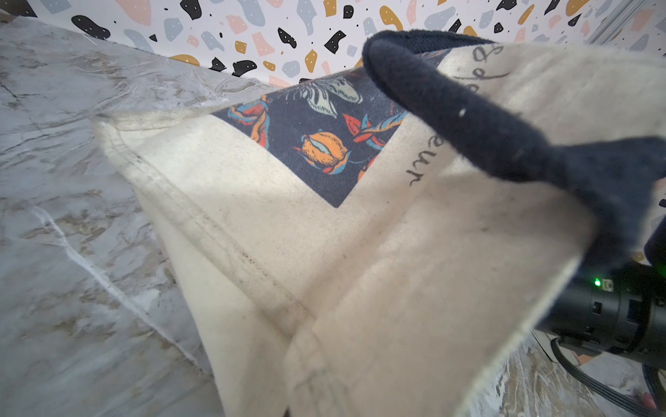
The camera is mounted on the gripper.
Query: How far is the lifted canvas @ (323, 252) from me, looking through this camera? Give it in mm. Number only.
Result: 119
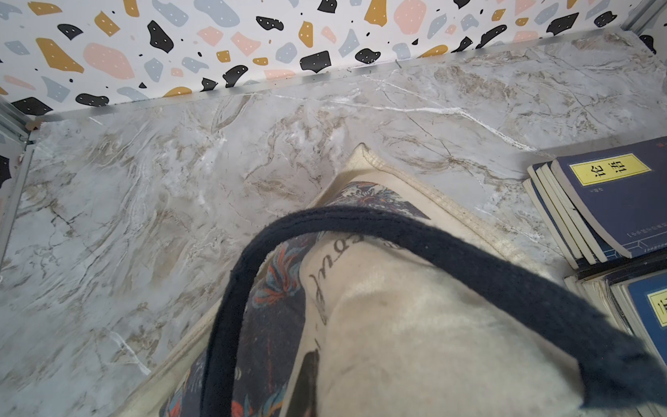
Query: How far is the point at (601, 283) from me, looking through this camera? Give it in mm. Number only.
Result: 299
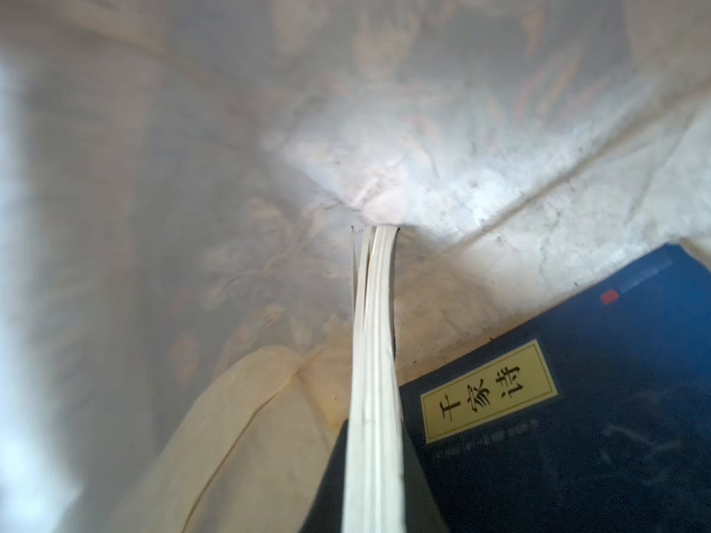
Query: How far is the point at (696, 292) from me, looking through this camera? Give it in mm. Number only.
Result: 93
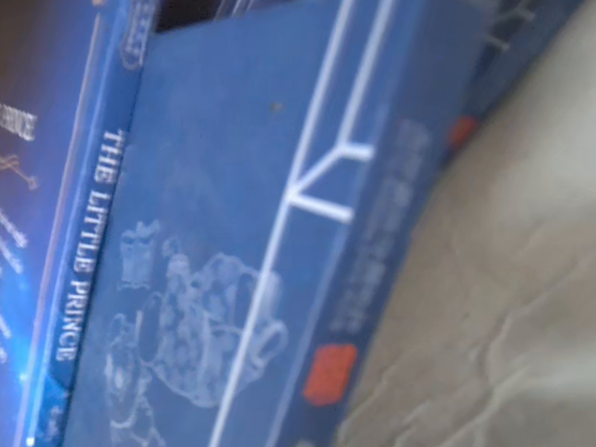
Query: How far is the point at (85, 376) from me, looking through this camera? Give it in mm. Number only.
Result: 87
